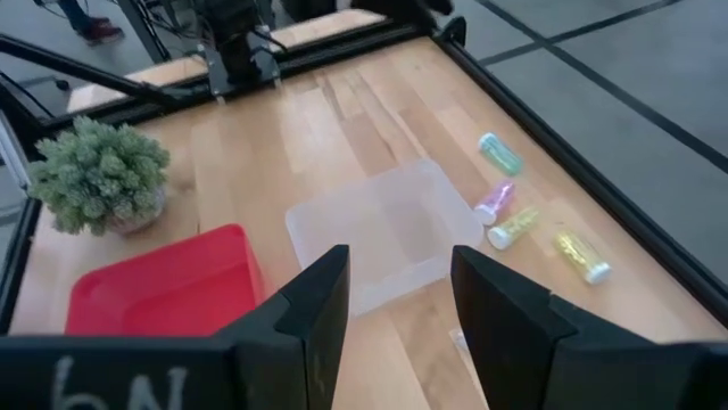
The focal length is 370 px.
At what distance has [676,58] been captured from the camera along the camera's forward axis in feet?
6.611

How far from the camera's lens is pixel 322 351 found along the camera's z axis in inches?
3.04

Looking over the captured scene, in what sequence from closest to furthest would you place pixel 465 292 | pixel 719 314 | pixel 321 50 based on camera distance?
1. pixel 465 292
2. pixel 719 314
3. pixel 321 50

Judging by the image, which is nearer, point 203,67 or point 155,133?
point 155,133

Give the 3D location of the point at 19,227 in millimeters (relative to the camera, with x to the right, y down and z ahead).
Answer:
(-489, 32, 519)

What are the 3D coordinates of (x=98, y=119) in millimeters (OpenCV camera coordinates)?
(-471, -152, 648)

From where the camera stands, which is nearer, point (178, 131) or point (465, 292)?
point (465, 292)

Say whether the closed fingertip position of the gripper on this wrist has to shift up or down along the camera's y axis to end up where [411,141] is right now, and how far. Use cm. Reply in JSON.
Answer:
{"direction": "up", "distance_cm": 11.2}

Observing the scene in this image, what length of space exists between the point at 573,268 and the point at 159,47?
213.5cm

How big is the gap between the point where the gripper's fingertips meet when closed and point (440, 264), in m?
0.286

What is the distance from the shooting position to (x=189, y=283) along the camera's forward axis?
0.438 metres

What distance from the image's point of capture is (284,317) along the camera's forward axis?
0.217 ft

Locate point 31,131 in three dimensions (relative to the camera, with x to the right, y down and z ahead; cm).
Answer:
(-54.3, -11.9, 59.6)

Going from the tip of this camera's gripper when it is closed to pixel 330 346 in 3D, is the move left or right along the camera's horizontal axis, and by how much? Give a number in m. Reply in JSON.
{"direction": "left", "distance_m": 0.018}

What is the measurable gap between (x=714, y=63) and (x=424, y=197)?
96.18 inches

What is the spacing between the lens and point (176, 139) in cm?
60.7

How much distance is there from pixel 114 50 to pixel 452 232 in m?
2.782

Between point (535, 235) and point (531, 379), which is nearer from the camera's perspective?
point (531, 379)

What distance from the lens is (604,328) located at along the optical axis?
6.1 centimetres

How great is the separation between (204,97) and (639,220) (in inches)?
26.56

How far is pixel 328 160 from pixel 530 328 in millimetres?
491

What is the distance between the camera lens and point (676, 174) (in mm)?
1536

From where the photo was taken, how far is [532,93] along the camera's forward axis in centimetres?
194.8

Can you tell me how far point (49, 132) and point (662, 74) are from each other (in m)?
2.581

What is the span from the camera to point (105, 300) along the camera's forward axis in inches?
15.81

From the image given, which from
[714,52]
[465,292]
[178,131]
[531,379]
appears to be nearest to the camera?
[531,379]

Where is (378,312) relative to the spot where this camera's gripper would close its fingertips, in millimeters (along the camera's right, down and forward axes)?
(6, 96, 282)
